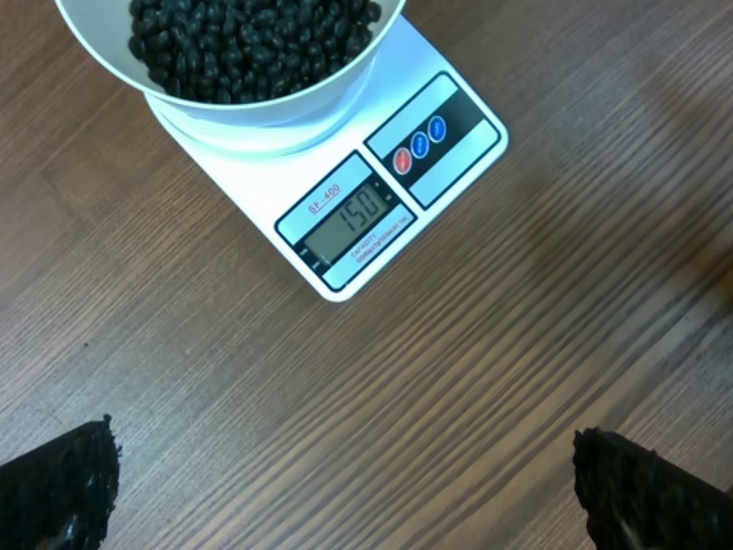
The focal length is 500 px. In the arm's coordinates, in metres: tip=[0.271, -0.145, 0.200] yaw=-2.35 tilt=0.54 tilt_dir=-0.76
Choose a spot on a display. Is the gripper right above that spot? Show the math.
Display: at (362, 208)
Spot straight below the gripper: (360, 360)
Offset right in the image ≈ 0.000 m
Offset up in the image ≈ 0.091 m
Image right, in the arm's axes = (cos(yaw), sin(yaw)) = (cos(-2.35), sin(-2.35)) = (-0.703, -0.711)
Image up, in the arm's axes = (-sin(yaw), cos(yaw)) = (0.711, -0.703)
Move = offset right × image right + offset up × image up = 0.000 × (-0.703, -0.711) + 0.091 × (0.711, -0.703) = (0.065, -0.064) m
Target = tip + move = (0.271, -0.145) + (0.065, -0.064) = (0.336, -0.209) m
Distance to move = √(0.065² + (-0.064)²) = 0.091 m
Lined up (within 0.02 m)? 0.091 ≥ 0.02, so no
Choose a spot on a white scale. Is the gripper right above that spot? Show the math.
White scale: at (342, 181)
Spot straight below the gripper: (360, 360)
Offset right in the image ≈ -0.012 m
Offset up in the image ≈ 0.106 m
Image right, in the arm's axes = (cos(yaw), sin(yaw)) = (cos(-2.35), sin(-2.35)) = (-0.703, -0.711)
Image up, in the arm's axes = (-sin(yaw), cos(yaw)) = (0.711, -0.703)
Move = offset right × image right + offset up × image up = -0.012 × (-0.703, -0.711) + 0.106 × (0.711, -0.703) = (0.084, -0.066) m
Target = tip + move = (0.271, -0.145) + (0.084, -0.066) = (0.355, -0.211) m
Distance to move = √(0.084² + (-0.066)²) = 0.107 m
Lined up (within 0.02 m)? 0.107 ≥ 0.02, so no
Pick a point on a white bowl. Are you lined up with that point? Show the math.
White bowl: at (98, 35)
Spot straight below the gripper: (360, 360)
Offset right in the image ≈ -0.122 m
Offset up in the image ≈ 0.153 m
Image right, in the arm's axes = (cos(yaw), sin(yaw)) = (cos(-2.35), sin(-2.35)) = (-0.703, -0.711)
Image up, in the arm's axes = (-sin(yaw), cos(yaw)) = (0.711, -0.703)
Move = offset right × image right + offset up × image up = -0.122 × (-0.703, -0.711) + 0.153 × (0.711, -0.703) = (0.195, -0.021) m
Target = tip + move = (0.271, -0.145) + (0.195, -0.021) = (0.466, -0.166) m
Distance to move = √(0.195² + (-0.021)²) = 0.196 m
Lined up (within 0.02 m)? 0.196 ≥ 0.02, so no
